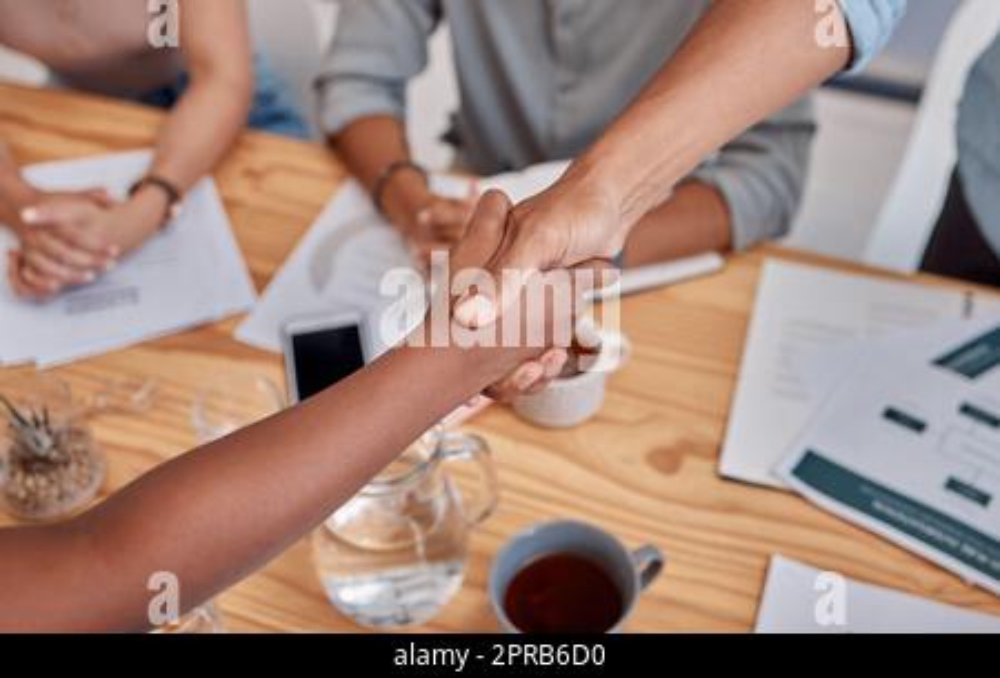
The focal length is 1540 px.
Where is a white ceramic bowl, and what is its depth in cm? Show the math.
Location: (576, 390)
Opposite edges: (532, 423), (630, 345)
Size in pixels = √((630 - 532)² + (423 - 345)²) = 125 px
Physical size ≈ 10.7 cm
Distance = focal length · physical size / size in pixels = 1540 · 10.7 / 125 = 131.8 cm
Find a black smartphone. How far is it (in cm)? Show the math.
Location: (323, 352)
Opposite edges: (290, 381), (363, 318)
Size in pixels = √((363 - 290)² + (381 - 318)²) = 96 px
Physical size ≈ 8.4 cm
Distance = focal length · physical size / size in pixels = 1540 · 8.4 / 96 = 134.8 cm
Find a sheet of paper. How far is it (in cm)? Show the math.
Location: (807, 332)
Opposite edges: (721, 459), (894, 281)
Size in pixels = √((894 - 721)² + (459 - 281)²) = 248 px
Physical size ≈ 22.6 cm
Distance = focal length · physical size / size in pixels = 1540 · 22.6 / 248 = 140.3 cm
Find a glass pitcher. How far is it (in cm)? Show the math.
Location: (405, 534)
Opposite edges: (345, 614), (476, 436)
Size in pixels = √((476 - 345)² + (614 - 436)²) = 221 px
Physical size ≈ 17.4 cm
Distance = focal length · physical size / size in pixels = 1540 · 17.4 / 221 = 121.2 cm
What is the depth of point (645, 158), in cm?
128.1
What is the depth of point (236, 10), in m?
1.606
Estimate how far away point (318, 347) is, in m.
1.355
